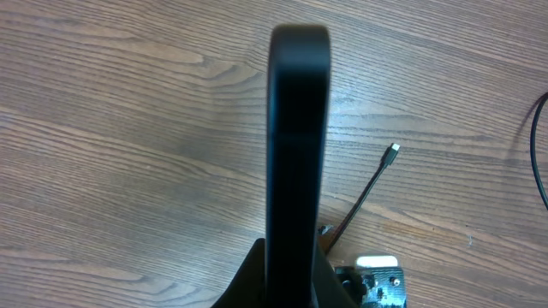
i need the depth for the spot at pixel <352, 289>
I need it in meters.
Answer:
0.231
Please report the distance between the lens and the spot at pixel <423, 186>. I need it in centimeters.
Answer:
35.5
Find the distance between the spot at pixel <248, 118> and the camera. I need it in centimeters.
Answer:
33.9
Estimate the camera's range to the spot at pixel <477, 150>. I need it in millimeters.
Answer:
353
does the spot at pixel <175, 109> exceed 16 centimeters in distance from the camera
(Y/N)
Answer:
Y
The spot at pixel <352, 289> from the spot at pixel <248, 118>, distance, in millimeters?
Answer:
213
